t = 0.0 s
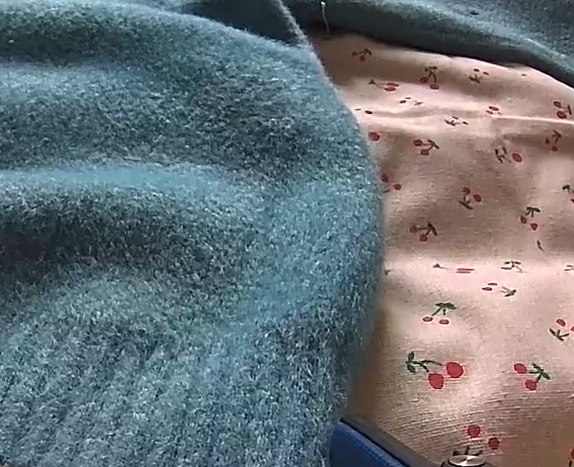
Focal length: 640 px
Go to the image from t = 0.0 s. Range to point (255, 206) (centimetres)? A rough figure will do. 24 centimetres.
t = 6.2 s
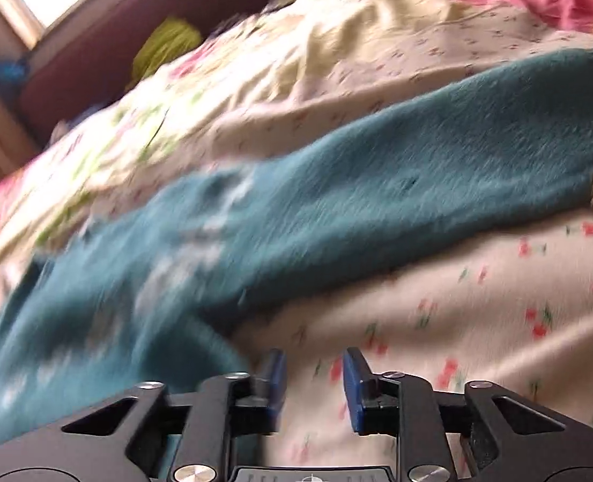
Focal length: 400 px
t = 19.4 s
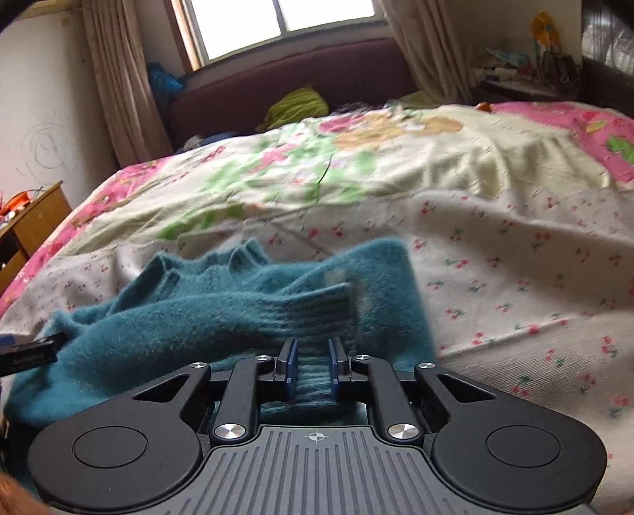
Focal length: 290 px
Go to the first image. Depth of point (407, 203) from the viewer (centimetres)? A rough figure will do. 28 centimetres.
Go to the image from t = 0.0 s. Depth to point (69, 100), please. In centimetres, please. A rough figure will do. 27 centimetres.
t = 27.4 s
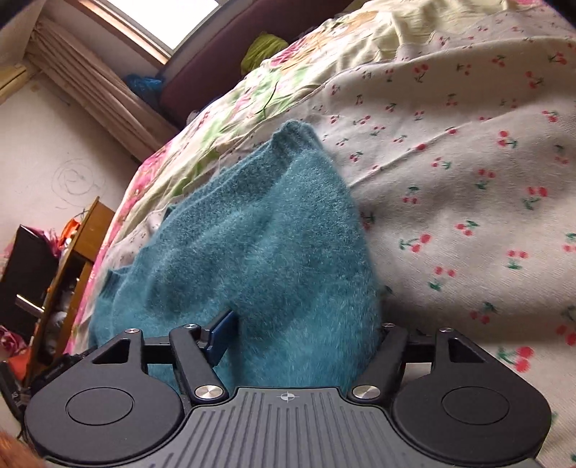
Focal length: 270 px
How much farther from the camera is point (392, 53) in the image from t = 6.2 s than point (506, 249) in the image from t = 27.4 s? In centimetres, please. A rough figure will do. 28 centimetres.
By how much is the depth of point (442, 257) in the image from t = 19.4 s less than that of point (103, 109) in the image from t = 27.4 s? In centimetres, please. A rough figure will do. 136 centimetres.
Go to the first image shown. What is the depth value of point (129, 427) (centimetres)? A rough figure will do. 15 centimetres.
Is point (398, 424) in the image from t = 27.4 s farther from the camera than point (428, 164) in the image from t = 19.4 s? Nope.
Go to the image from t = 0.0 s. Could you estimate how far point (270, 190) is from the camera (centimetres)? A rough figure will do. 24 centimetres.
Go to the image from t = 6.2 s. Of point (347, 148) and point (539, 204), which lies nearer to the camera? Point (539, 204).
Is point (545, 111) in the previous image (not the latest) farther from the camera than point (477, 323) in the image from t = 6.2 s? Yep.
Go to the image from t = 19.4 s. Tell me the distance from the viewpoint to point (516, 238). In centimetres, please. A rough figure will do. 20 centimetres.
